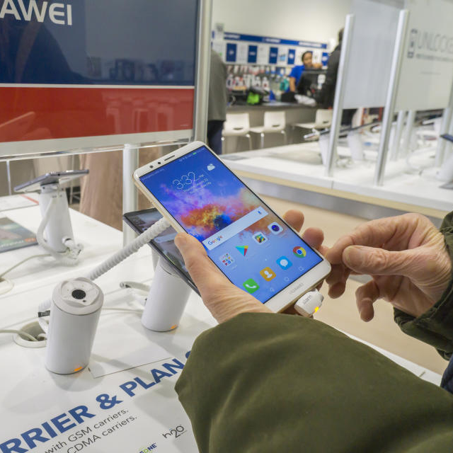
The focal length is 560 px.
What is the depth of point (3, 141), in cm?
54.8
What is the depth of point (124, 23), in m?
0.589
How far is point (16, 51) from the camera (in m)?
0.529
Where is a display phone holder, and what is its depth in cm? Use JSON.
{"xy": [72, 325], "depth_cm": 46.7}
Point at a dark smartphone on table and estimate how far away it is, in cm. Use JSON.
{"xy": [161, 241], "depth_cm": 51.6}
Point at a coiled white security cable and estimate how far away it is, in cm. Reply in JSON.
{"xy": [108, 266], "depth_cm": 52.6}
